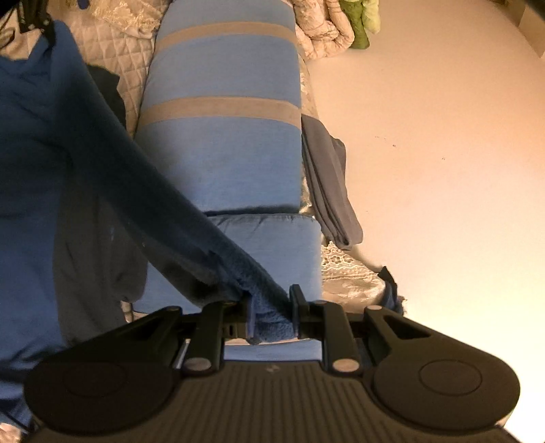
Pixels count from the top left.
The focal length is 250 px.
Find the folded grey cloth and give the pixel. Write NOT_FOUND for anything that's not in the picture.
[327, 184]
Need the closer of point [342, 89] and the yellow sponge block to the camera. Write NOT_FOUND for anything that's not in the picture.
NOT_FOUND
Does point [133, 328] appear closer to the camera than point [439, 62] in this picture? (Y/N)
Y
